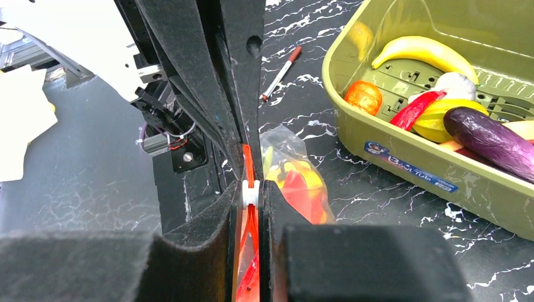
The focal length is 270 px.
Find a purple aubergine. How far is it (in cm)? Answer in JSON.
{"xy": [481, 133], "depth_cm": 32.5}
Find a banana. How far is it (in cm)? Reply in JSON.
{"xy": [416, 47], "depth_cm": 45.3}
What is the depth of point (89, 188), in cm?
55.1
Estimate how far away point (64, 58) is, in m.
0.657
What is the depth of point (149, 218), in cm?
49.1
